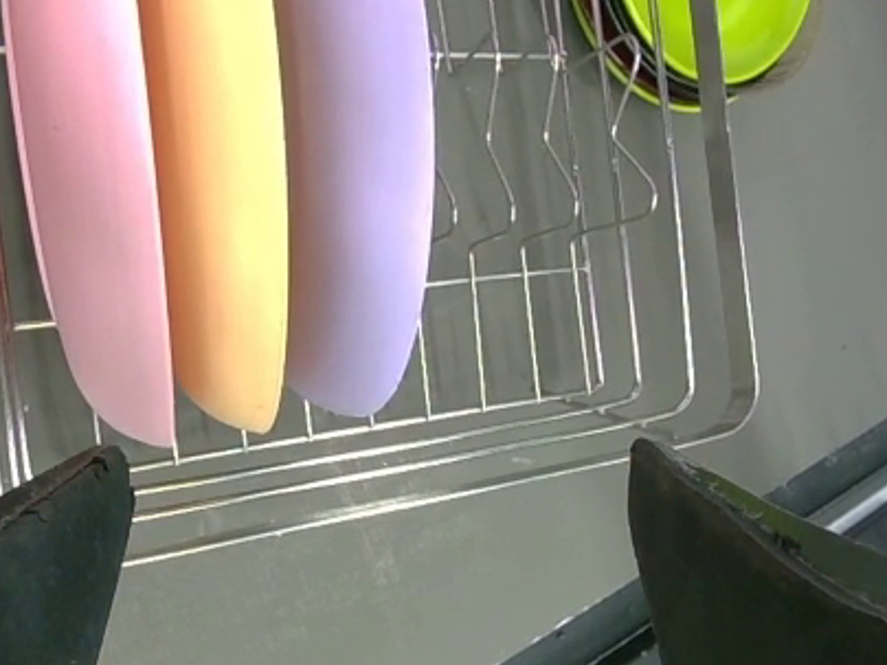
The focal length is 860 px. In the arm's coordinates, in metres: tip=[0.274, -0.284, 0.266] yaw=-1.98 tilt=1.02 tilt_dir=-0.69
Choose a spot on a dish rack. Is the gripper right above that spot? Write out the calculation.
Dish rack: at (589, 319)
Where the gripper would land: (146, 441)
Gap right in the image: about 0.236 m
Gap up in the image: about 0.065 m
Image right, in the arm's axes = (cos(yaw), sin(yaw)) = (cos(-1.98), sin(-1.98)) = (-0.398, -0.917)
Image up, in the arm's axes = (-sin(yaw), cos(yaw)) = (0.917, -0.398)
Move = gap right * image right + gap up * image up = 0.236 * (-0.398, -0.917) + 0.065 * (0.917, -0.398) = (-0.034, -0.242) m
Target = tip + move = (0.274, -0.284) + (-0.034, -0.242) = (0.240, -0.526) m
Distance to move = sqrt((-0.034)^2 + (-0.242)^2) = 0.244 m
Lined up (within 0.02 m)? 0.244 >= 0.02, so no
